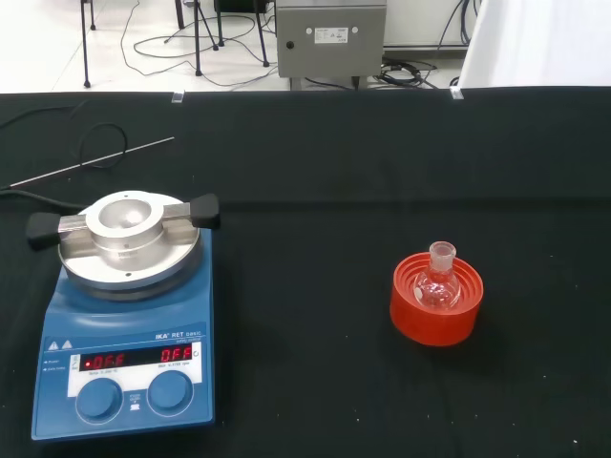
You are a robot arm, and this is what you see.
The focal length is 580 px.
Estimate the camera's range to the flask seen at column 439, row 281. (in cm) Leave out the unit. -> 61.5
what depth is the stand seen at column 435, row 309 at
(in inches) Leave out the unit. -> 24.2
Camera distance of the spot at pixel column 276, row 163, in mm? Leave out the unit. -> 883
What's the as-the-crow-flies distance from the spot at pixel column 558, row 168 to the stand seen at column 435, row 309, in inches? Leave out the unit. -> 15.7
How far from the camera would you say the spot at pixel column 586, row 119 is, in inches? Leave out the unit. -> 38.9
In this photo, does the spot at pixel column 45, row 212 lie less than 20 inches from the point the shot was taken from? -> No.
